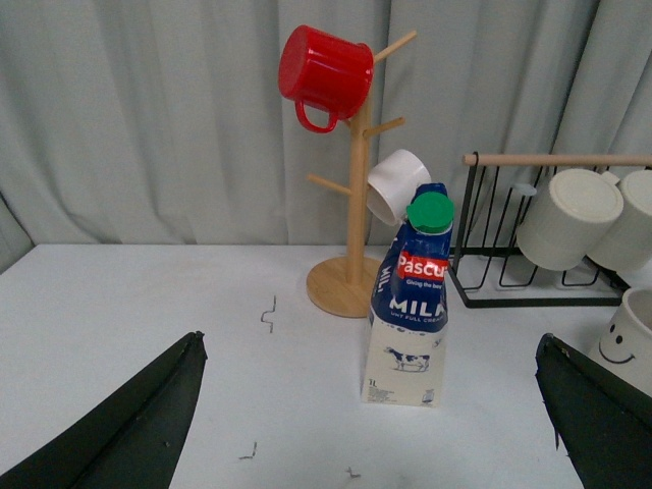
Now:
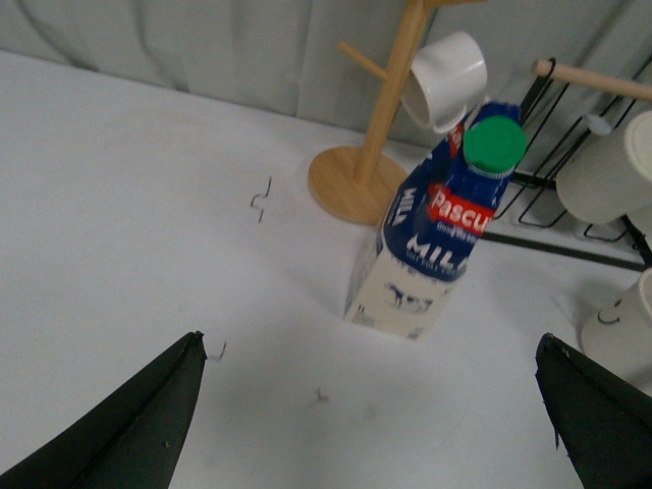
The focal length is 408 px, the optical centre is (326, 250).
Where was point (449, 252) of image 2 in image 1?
[424, 302]
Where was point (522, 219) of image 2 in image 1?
[502, 283]
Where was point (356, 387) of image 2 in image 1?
[385, 460]
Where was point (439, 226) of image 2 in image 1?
[408, 282]
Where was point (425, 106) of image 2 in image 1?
[388, 208]
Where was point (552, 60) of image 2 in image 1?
[475, 153]
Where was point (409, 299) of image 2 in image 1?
[408, 358]
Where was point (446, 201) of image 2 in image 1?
[408, 261]
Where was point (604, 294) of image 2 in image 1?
[600, 330]
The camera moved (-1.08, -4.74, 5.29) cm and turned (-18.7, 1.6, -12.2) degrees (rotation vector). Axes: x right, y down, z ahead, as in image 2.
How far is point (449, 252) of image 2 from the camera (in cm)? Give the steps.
In image 1: (424, 302)
Lens distortion: small
Corrected for the turn = (424, 302) rotated by (18.7, -1.6, 12.2) degrees = (413, 187)
Shift in y = 187 - 252 = -65 px
Pixels from centre = 187 - 250 = -63 px
Depth = (focal length * move down - pixels from centre * move ahead) / shift = (408 * (-4.74) - (-63) * 5.29) / (-65) = (-1933.92 - (-333.27)) / (-65) = -1600.65 / (-65) = 24.6 cm
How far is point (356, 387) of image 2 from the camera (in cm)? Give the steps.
In image 1: (385, 460)
Lens distortion: small
Corrected for the turn = (385, 460) rotated by (18.7, -1.6, 12.2) degrees = (340, 317)
Shift in y = 317 - 387 = -70 px
Pixels from centre = 317 - 250 = 67 px
Depth = (focal length * move down - pixels from centre * move ahead) / shift = (408 * (-4.74) - 67 * 5.29) / (-70) = (-1933.92 - 354.43) / (-70) = -2288.35 / (-70) = 32.7 cm
